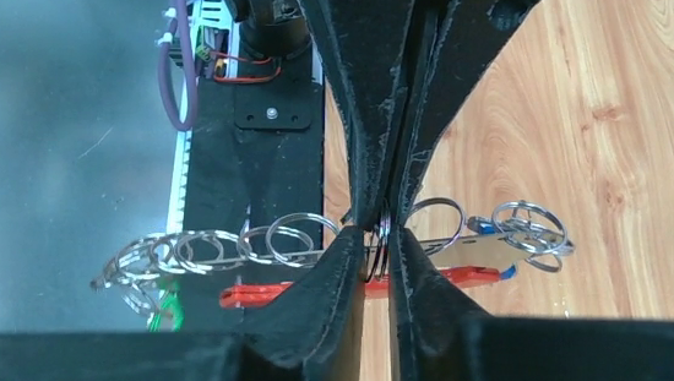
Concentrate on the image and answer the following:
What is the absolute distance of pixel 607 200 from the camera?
480 millimetres

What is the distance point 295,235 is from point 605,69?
0.36m

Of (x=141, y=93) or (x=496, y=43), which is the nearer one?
(x=496, y=43)

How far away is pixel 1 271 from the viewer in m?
0.44

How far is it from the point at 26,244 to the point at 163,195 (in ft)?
0.37

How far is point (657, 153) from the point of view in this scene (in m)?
0.50

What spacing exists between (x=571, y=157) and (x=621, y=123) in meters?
0.07

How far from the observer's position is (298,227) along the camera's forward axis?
460 mm

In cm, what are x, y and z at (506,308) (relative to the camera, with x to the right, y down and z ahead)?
(14.7, 10.1, 44.6)

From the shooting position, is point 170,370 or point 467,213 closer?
point 170,370

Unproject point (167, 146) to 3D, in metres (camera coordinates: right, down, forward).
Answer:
(-0.151, -0.040, 0.482)

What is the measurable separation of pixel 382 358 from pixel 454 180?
6.70 inches

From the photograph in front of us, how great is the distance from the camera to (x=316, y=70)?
0.51 metres

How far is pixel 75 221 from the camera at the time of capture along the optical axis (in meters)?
0.46

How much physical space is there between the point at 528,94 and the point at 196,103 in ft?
1.06

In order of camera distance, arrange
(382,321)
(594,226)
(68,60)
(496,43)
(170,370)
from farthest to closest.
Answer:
(68,60)
(594,226)
(382,321)
(496,43)
(170,370)

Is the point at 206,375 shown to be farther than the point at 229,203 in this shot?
No

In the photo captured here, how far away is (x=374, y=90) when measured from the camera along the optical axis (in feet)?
0.35

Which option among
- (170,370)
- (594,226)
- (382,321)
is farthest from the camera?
(594,226)

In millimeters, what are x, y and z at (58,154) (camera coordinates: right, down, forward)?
(-243, -31, 476)

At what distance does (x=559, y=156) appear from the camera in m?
0.49

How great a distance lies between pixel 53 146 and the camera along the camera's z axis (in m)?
0.48

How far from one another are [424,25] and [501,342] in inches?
2.92
